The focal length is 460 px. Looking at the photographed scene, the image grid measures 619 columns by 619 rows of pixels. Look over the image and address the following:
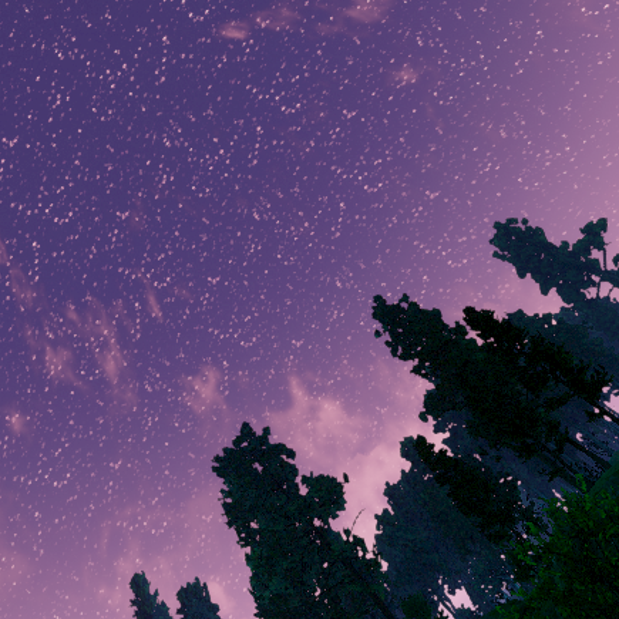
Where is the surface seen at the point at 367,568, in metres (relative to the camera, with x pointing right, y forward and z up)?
(8.34, 66.33, -38.54)

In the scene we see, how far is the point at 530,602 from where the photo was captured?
14328mm

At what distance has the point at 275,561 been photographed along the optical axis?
252 feet

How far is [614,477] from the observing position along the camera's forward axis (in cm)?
3101

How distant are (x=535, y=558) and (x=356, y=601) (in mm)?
36551

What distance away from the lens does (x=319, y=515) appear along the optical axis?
77.4 m

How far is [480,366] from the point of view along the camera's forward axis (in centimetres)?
6142

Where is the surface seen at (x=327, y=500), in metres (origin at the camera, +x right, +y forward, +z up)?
(2.78, 75.32, -32.30)

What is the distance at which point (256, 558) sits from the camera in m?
70.2

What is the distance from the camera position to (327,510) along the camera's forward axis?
7443 centimetres

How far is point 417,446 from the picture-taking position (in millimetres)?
51776

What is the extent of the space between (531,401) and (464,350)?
11111 mm

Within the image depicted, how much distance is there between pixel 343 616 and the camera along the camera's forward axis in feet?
219

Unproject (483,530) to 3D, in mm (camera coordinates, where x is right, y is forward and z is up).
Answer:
(16496, 44625, -21491)
